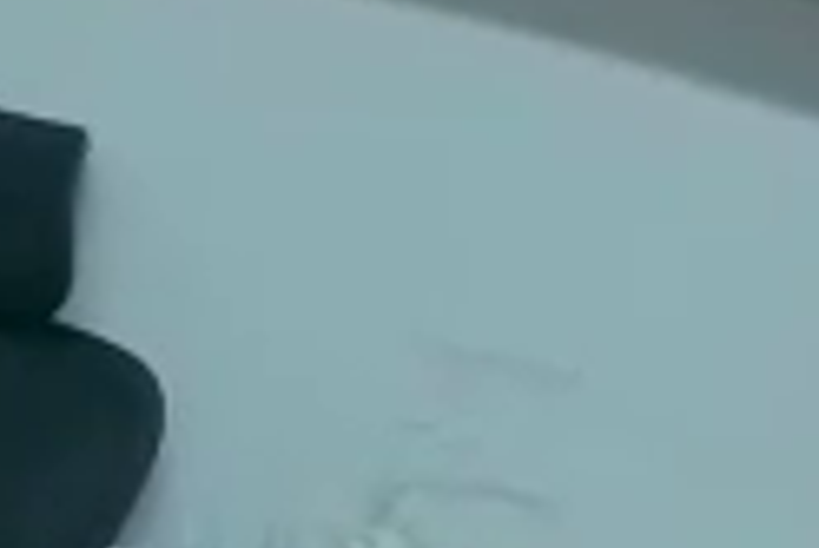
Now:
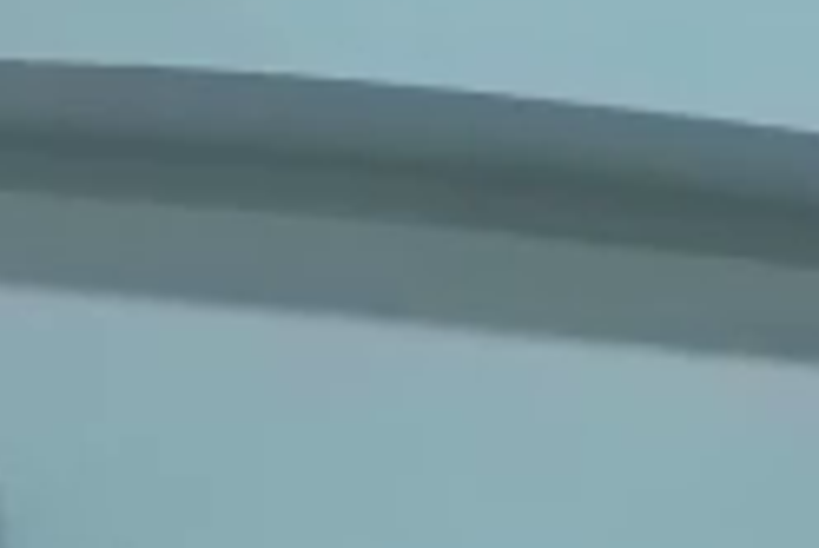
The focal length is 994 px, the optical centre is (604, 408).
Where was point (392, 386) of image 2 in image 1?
[545, 111]
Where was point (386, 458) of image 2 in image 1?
[524, 189]
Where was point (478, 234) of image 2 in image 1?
out of view
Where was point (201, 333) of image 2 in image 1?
[343, 21]
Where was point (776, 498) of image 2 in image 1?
out of view
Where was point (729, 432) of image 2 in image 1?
out of view
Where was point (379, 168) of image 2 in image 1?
out of view
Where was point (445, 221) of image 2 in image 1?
out of view
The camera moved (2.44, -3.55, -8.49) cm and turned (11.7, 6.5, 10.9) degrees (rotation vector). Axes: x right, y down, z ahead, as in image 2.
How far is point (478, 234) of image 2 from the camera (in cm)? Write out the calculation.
Same point in image 1: out of view, so can't triangulate
Depth ~ 91.8 cm
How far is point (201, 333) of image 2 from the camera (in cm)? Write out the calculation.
Same point in image 1: (343, 21)
Lens distortion: too large to triangulate
Depth ~ 87.3 cm
